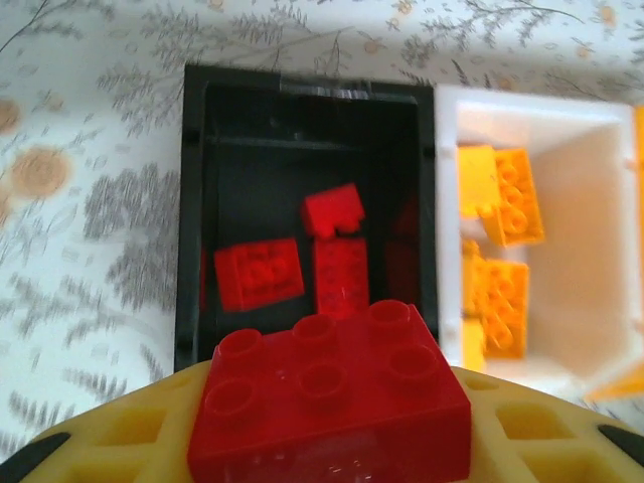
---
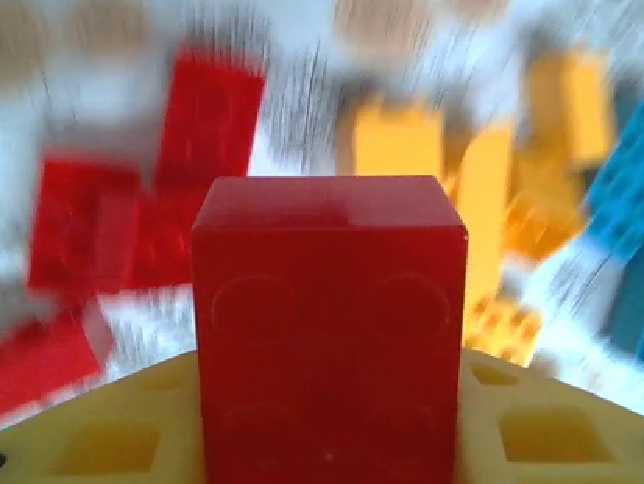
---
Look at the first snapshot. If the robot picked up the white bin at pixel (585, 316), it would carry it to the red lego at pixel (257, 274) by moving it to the left in the frame.
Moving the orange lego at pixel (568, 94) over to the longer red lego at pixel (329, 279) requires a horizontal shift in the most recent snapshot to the left.
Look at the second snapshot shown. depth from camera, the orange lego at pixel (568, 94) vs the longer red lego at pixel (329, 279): farther
